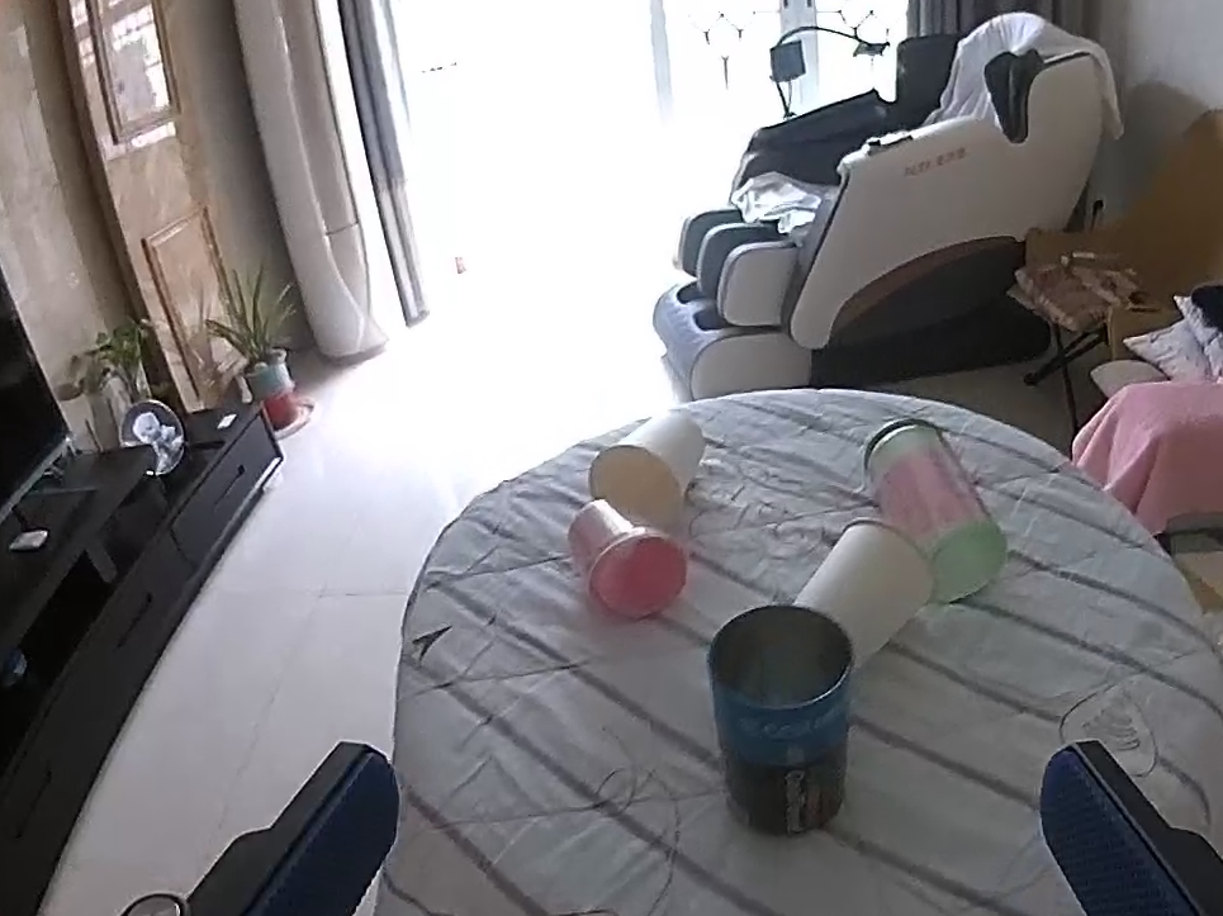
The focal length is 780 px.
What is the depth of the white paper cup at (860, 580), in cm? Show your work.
Actual span: about 6.4 cm
Edges: (829, 551), (905, 623)
Apparent span = sqrt((905 - 829)^2 + (623 - 551)^2) = 105 px
Depth = focal length * actual span / apparent span = 780 * 6.4 / 105 = 47.5 cm
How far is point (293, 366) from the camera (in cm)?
263.7
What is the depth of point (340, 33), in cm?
207.2
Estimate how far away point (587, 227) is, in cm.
308.1
